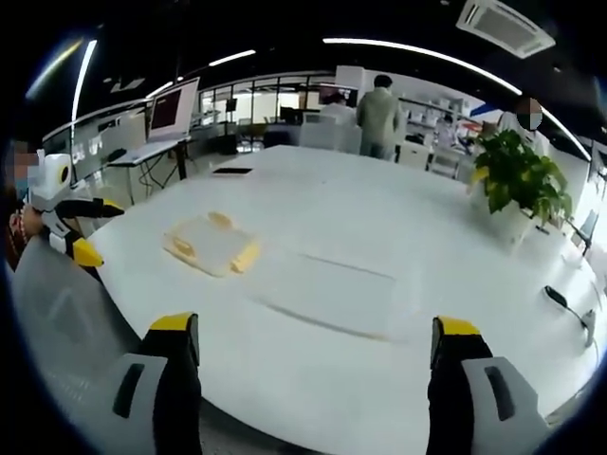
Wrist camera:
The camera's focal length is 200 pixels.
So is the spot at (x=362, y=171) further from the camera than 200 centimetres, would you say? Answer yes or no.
No
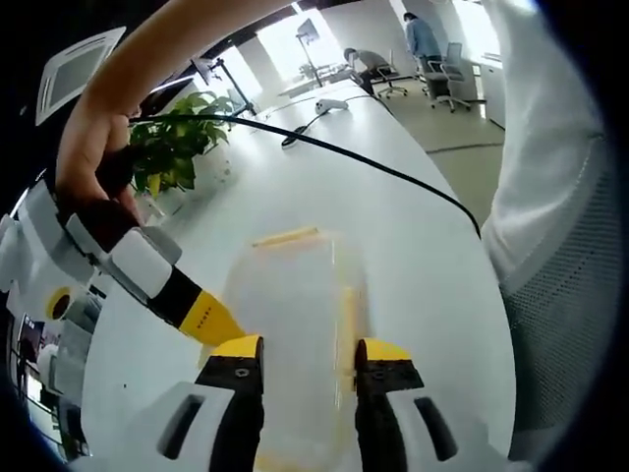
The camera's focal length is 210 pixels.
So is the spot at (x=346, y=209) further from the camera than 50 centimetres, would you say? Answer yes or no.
No
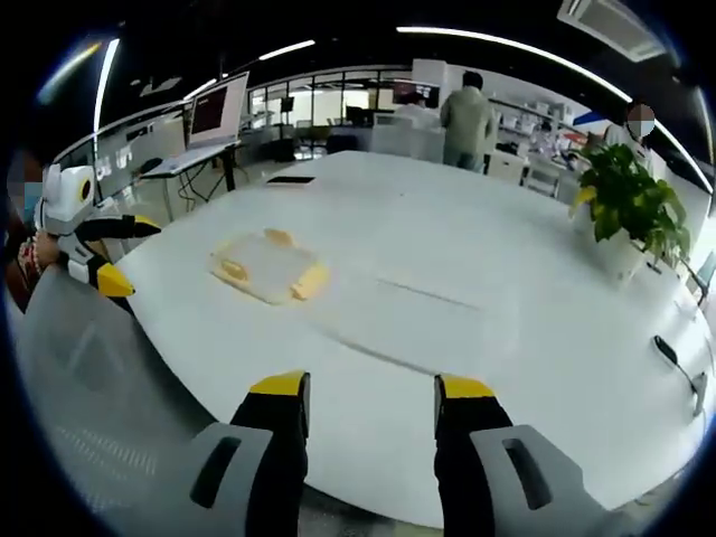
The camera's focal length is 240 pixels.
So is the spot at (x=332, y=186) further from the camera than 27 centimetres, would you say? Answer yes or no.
Yes
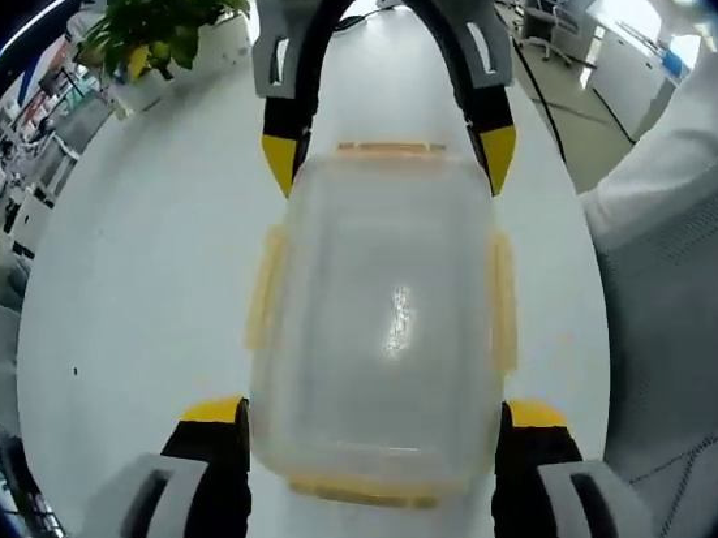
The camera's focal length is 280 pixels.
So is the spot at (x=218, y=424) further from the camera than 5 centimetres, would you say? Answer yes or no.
Yes
